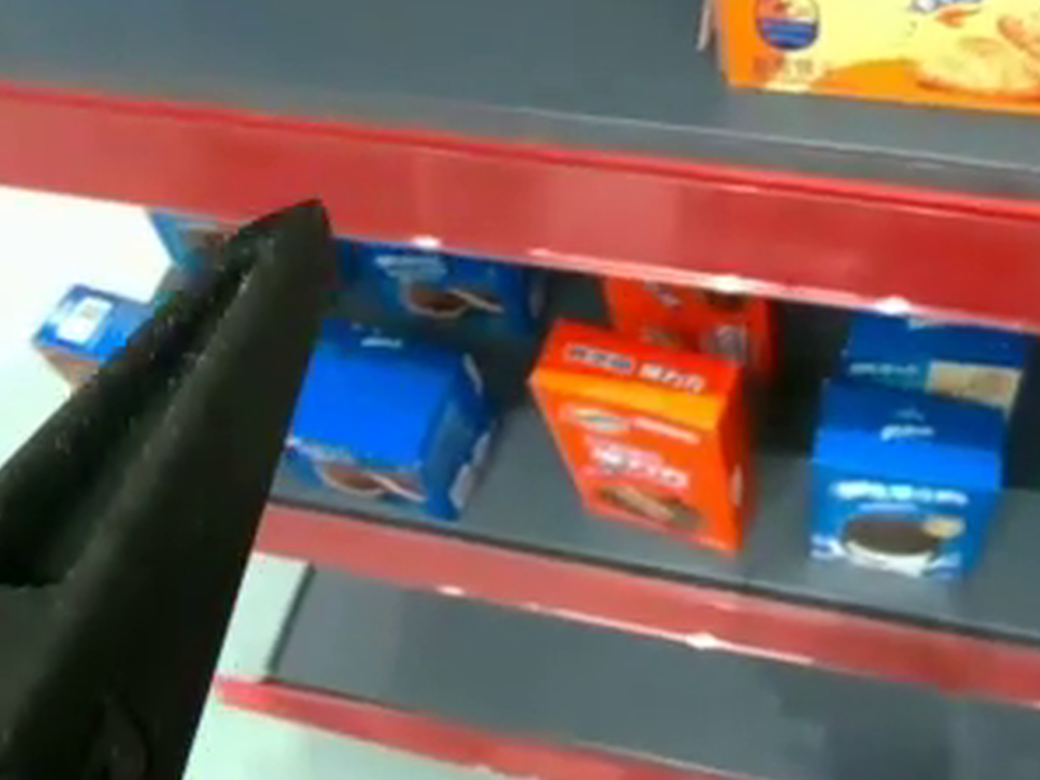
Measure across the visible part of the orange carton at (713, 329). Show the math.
True span: about 10.4 cm
Opposite edges: (609, 309), (770, 341)
Span in pixels = sqrt((770 - 609)^2 + (341 - 309)^2) = 164 px
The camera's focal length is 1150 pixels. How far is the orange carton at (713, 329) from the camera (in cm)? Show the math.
Depth = focal length * true span / span in pixels = 1150 * 10.4 / 164 = 72.9 cm
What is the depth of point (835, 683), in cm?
108.5
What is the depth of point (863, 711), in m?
1.07
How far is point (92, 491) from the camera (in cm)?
8.8
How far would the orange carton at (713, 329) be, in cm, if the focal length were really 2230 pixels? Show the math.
Depth = focal length * true span / span in pixels = 2230 * 10.4 / 164 = 141.4 cm
